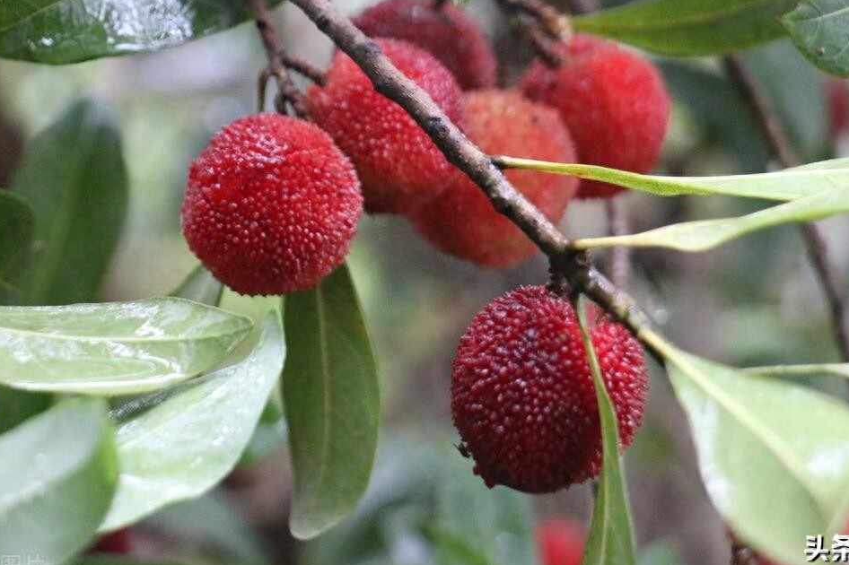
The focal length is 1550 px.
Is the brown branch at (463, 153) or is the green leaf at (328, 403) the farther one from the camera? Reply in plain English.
Measured from the camera, the farther of the brown branch at (463, 153) and the green leaf at (328, 403) is the green leaf.

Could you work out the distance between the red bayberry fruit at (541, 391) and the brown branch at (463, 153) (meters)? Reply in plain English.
The 3D distance between the red bayberry fruit at (541, 391) and the brown branch at (463, 153) comes to 0.031 meters.

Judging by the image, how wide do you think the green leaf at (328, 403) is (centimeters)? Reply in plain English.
Measured across, the green leaf at (328, 403) comes to 1.4 centimeters.

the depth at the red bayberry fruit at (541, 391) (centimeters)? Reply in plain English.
The distance between the lens and the red bayberry fruit at (541, 391) is 19.4 centimeters.

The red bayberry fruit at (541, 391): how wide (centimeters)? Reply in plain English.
To fit around the red bayberry fruit at (541, 391), the fingers should spread 2.5 centimeters.

